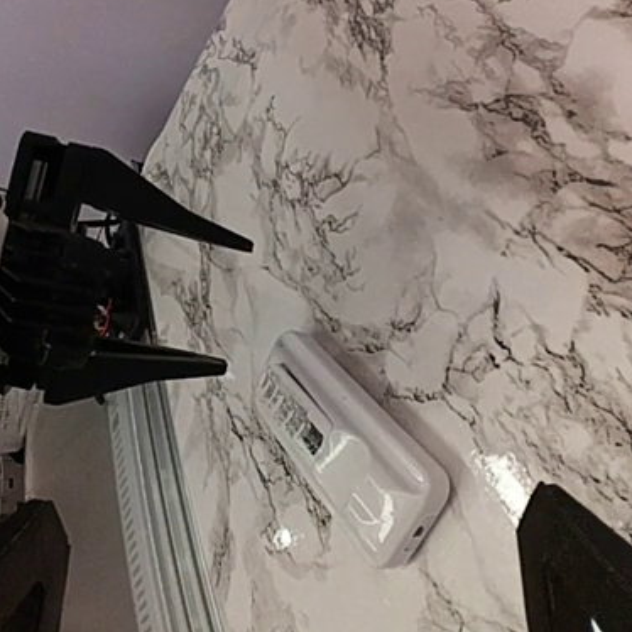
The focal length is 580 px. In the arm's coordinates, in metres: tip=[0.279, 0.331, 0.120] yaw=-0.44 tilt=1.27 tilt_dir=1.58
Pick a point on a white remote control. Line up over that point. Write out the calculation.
White remote control: pixel (372, 475)
Spot straight below the gripper: (591, 516)
Offset right in the image: about -0.078 m
Offset up in the image: about 0.029 m
Image right, in the arm's axes = (cos(yaw), sin(yaw)) = (cos(-0.44), sin(-0.44)) = (0.905, -0.426)
Image up, in the arm's axes = (-sin(yaw), cos(yaw)) = (0.426, 0.905)
Move = offset right * image right + offset up * image up = -0.078 * (0.905, -0.426) + 0.029 * (0.426, 0.905) = (-0.058, 0.059) m
Target = tip + move = (0.279, 0.331) + (-0.058, 0.059) = (0.221, 0.390) m
Length of the move = sqrt((-0.058)^2 + 0.059^2) = 0.083 m
Lined up before the move (within 0.02 m)? 0.083 >= 0.02, so no
